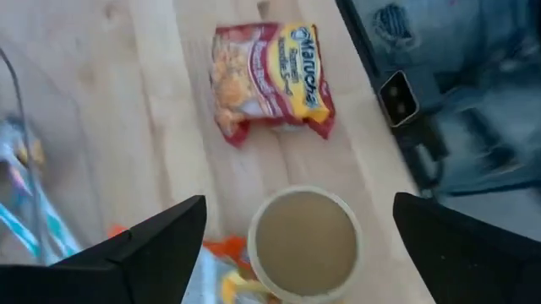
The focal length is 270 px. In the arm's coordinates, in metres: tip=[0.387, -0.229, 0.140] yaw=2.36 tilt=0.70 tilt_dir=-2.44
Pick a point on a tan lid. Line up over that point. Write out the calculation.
Tan lid: pixel (305, 241)
Spot straight below the gripper: (289, 211)
Error right in the image ≈ 0.008 m
Error up in the image ≈ -0.013 m
Image right, in the arm's axes = (cos(yaw), sin(yaw)) = (cos(2.36), sin(2.36)) = (-0.710, 0.704)
Image up, in the arm's axes = (-sin(yaw), cos(yaw)) = (-0.704, -0.710)
Move = error right * image right + error up * image up = 0.008 * (-0.710, 0.704) + (-0.013) * (-0.704, -0.710) = (0.003, 0.015) m
Goal = tip + move = (0.387, -0.229) + (0.003, 0.015) = (0.390, -0.214) m
Length of the move = sqrt(0.003^2 + 0.015^2) = 0.015 m
Lined up already (within 0.02 m)? 0.015 < 0.02, so yes
